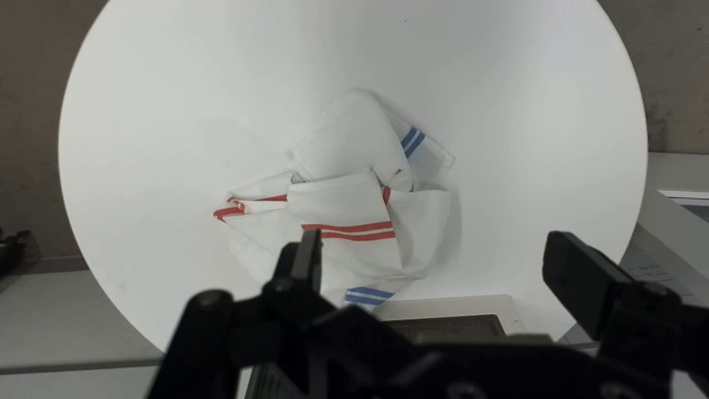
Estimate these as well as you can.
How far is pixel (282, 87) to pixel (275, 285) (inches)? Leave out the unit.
19.2
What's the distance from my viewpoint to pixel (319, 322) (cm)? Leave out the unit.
9.4
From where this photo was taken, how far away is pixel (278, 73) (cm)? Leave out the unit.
55.4
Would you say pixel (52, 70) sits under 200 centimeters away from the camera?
yep
